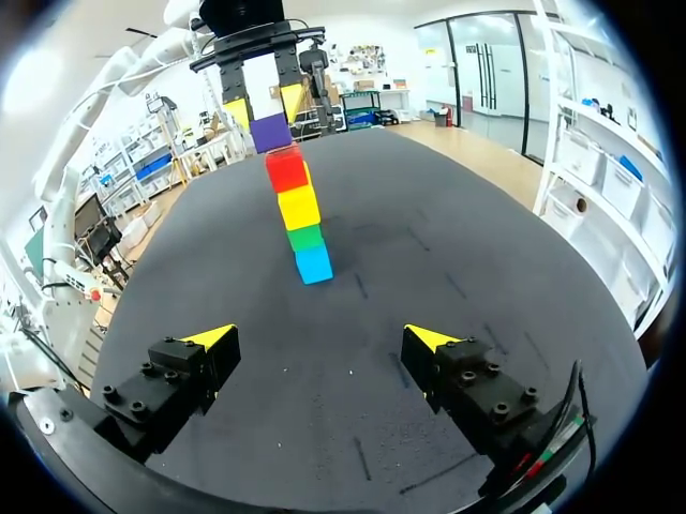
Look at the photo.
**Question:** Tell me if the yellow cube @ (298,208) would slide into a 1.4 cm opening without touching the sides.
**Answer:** No.

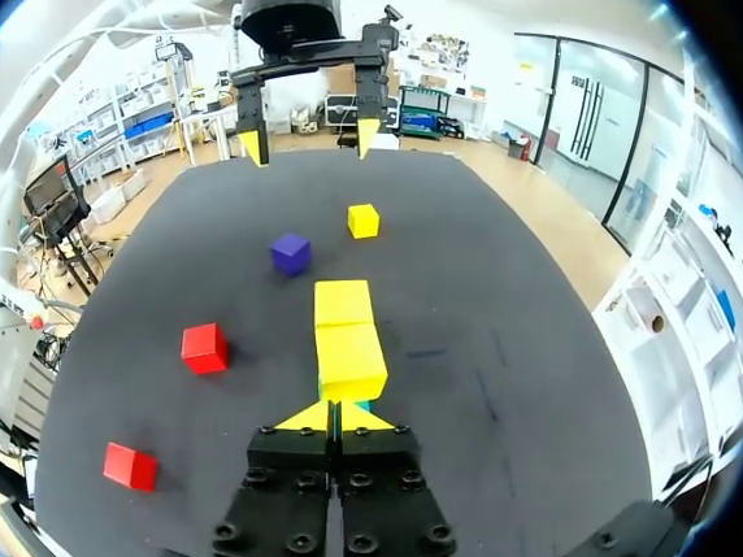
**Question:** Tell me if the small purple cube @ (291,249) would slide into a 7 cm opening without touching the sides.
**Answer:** Yes.

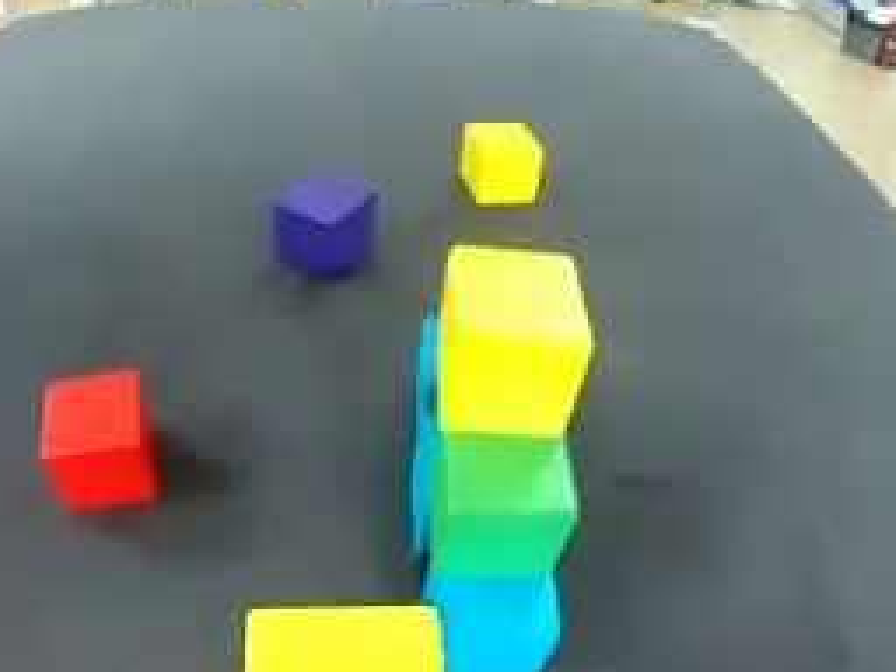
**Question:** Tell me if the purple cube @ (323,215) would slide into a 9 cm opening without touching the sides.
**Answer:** Yes.

